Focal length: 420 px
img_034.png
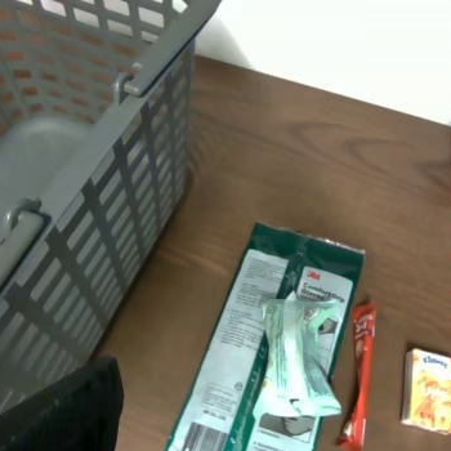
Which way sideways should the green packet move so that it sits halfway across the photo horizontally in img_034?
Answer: left
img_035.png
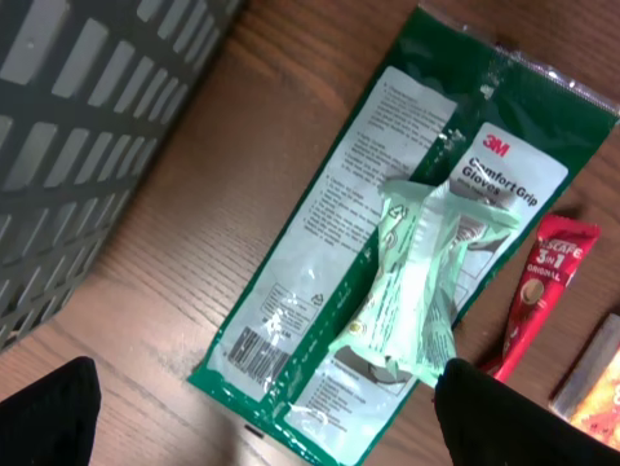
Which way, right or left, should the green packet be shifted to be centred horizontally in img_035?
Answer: left
